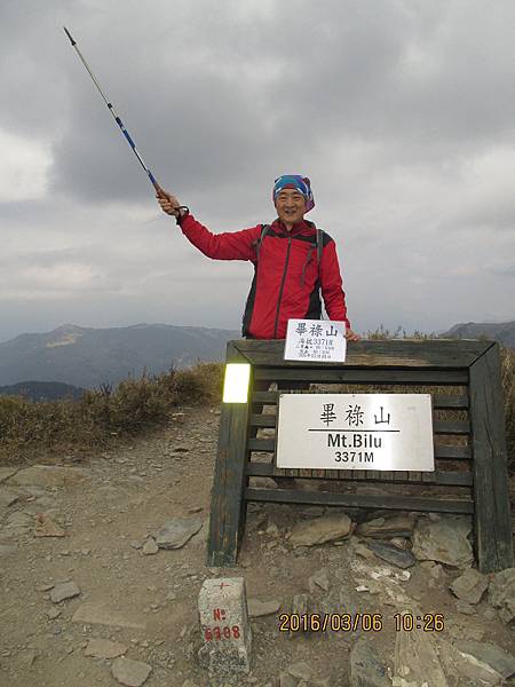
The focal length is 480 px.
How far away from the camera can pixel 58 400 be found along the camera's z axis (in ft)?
24.5

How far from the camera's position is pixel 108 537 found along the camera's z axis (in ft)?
14.1

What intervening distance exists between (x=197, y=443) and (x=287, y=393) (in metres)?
3.02

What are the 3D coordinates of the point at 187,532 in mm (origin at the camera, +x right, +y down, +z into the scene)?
(-628, 1690, 4277)

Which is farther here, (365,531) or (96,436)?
(96,436)

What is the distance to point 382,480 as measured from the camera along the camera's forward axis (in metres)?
3.74

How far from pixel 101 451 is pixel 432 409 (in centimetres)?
435

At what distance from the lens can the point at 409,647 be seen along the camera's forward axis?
273 cm

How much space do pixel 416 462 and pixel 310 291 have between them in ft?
5.86

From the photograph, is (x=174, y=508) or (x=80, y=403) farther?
(x=80, y=403)

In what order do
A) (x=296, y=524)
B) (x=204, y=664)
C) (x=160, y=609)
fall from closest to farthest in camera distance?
(x=204, y=664), (x=160, y=609), (x=296, y=524)

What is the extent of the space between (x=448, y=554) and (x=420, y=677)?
3.77ft

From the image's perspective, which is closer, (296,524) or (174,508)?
(296,524)

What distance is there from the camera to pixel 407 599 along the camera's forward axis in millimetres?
3242

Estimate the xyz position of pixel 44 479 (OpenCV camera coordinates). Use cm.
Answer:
(-241, 153, 541)

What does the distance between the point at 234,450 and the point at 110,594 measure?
1381 millimetres

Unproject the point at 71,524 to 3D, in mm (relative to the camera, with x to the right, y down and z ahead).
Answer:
(-1764, 1720, 4547)

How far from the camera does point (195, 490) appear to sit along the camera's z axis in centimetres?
531

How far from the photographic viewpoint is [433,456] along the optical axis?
3.68 m

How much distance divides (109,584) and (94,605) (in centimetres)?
25

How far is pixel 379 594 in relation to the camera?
3275 millimetres

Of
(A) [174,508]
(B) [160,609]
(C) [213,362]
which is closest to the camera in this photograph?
(B) [160,609]

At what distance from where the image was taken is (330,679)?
265 centimetres
